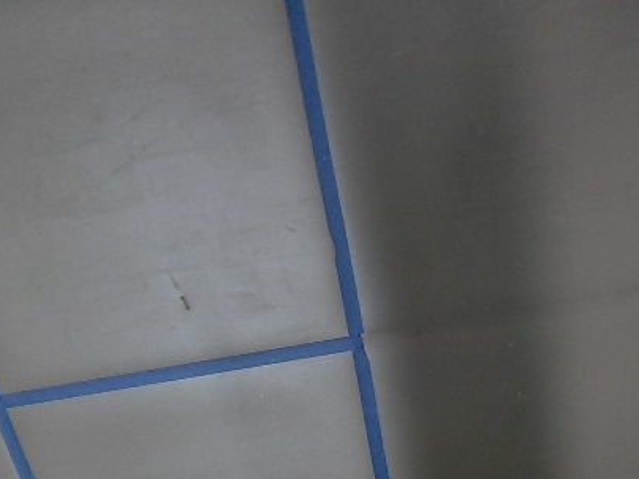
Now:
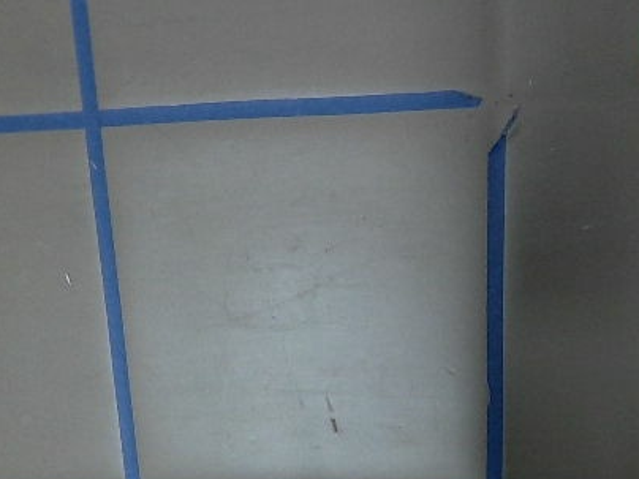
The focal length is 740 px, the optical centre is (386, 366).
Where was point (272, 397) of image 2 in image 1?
[114, 284]
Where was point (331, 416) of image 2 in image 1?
[179, 294]
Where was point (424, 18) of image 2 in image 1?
out of view
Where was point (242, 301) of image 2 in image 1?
[56, 187]
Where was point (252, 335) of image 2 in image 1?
[76, 223]
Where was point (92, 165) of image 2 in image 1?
out of view
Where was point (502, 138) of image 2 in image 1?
out of view
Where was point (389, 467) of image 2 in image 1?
[250, 336]
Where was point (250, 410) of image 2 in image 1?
[94, 301]
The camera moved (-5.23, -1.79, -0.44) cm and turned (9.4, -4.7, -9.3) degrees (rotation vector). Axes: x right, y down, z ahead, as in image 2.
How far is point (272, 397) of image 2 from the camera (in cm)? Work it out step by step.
Match in image 1: (114, 284)
Lens distortion: small
With the camera's turn undone = (114, 284) rotated by (-9.4, 4.7, 9.3) degrees = (189, 369)
Shift in x = 189 − 272 = -83 px
Pixels from centre = 189 − 386 = -197 px
Depth = (focal length × move right − pixels from centre × move ahead) / shift = (740 × (-5.23) − (-197) × (-0.44)) / (-83) = (-3870.2 − 86.68) / (-83) = -3956.88 / (-83) = 47.7 cm
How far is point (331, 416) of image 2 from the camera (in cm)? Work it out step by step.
Match in image 1: (179, 294)
Lens distortion: small
With the camera's turn undone = (179, 294) rotated by (-9.4, 4.7, 9.3) degrees = (248, 389)
Shift in x = 248 − 331 = -83 px
Pixels from centre = 248 − 386 = -138 px
Depth = (focal length × move right − pixels from centre × move ahead) / shift = (740 × (-5.23) − (-138) × (-0.44)) / (-83) = (-3870.2 − 60.72) / (-83) = -3930.92 / (-83) = 47.4 cm
